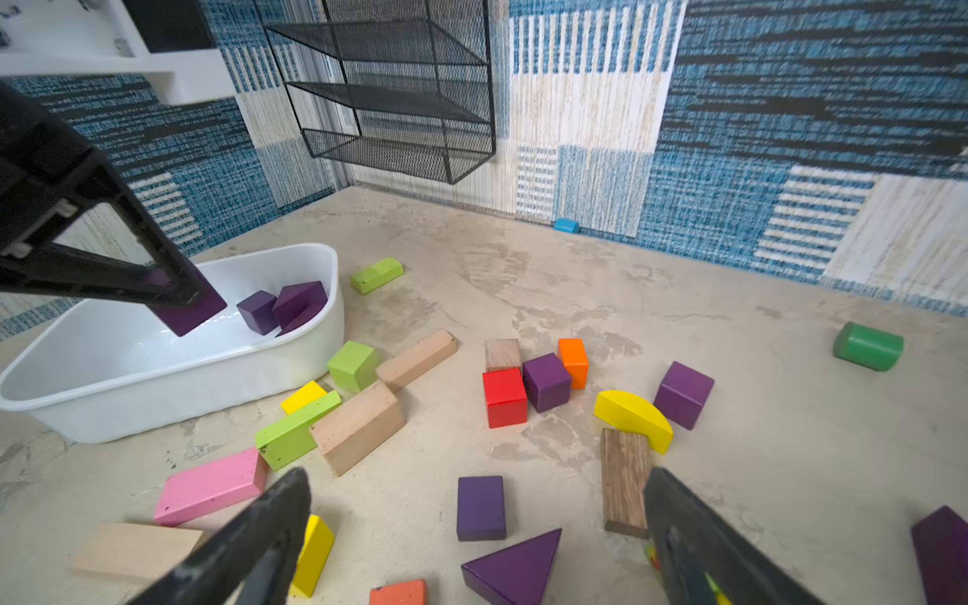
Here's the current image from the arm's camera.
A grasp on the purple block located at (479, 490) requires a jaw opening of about 29 mm.
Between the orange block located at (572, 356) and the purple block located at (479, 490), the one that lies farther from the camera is the orange block.
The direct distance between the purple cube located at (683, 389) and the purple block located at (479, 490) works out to 162 mm.
